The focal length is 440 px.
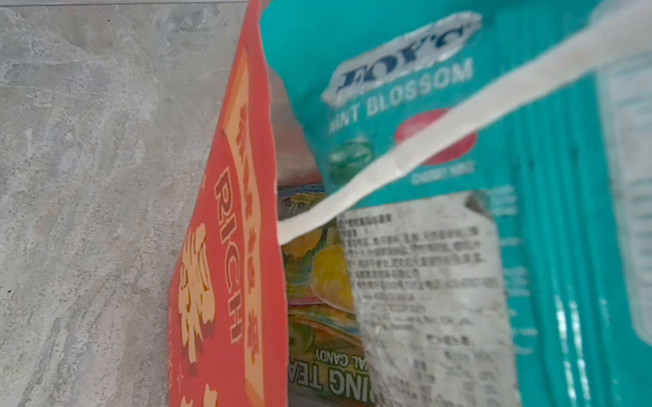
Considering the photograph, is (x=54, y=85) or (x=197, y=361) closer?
(x=197, y=361)

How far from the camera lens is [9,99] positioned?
1.114 feet

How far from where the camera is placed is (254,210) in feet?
0.314

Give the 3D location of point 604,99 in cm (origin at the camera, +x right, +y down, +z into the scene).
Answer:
(4.7, -1.6, 8.1)

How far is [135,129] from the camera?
37.4 centimetres

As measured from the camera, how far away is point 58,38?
1.237ft

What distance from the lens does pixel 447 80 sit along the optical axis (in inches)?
3.84

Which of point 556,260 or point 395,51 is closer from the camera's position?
point 556,260

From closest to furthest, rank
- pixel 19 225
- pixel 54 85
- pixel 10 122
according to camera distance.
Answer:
pixel 19 225
pixel 10 122
pixel 54 85

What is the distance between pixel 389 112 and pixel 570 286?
0.051 metres

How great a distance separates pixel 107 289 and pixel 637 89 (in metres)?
0.331

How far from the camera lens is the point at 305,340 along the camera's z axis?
8.49 inches

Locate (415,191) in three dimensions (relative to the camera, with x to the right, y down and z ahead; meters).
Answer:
(0.019, -0.002, 0.101)

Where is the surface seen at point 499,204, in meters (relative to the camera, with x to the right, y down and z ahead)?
(0.034, 0.001, 0.091)

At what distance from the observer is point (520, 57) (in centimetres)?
8.9

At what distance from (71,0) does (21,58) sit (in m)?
0.081

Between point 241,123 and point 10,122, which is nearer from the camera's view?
point 241,123

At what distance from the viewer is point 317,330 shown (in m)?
0.213

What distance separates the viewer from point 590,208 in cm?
7.6

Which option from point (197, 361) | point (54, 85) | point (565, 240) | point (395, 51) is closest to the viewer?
point (565, 240)

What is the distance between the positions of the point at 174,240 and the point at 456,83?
0.988ft

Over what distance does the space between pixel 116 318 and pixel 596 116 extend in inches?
12.62
